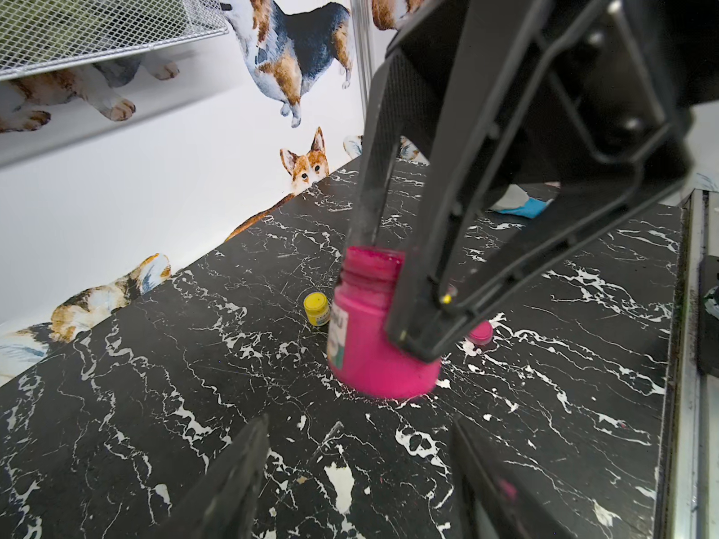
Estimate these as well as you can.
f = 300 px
Measured from the camera, the small yellow jar at [317, 307] is 16.2 in away.
From the lens, the surface at [459, 389] is about 13.5 in away.
Relative to the camera, the surface at [302, 430] sits at a depth of 13.1 in.
The surface at [118, 105] appears at a camera distance of 19.0 in.
The image puts the surface at [389, 103] at a depth of 3.8 in.
The surface at [591, 414] sits 12.0 in from the camera.
